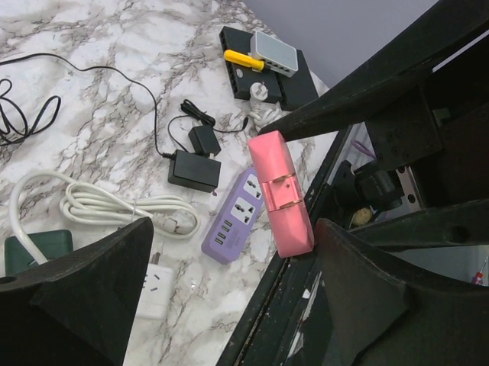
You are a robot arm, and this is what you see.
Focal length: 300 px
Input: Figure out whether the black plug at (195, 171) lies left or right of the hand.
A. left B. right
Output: A
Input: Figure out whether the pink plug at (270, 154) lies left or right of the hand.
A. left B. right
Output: B
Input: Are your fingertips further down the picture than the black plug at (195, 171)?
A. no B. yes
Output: B
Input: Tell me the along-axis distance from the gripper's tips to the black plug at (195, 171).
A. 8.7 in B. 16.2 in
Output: A
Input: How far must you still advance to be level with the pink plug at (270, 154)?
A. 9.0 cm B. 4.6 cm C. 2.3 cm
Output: C
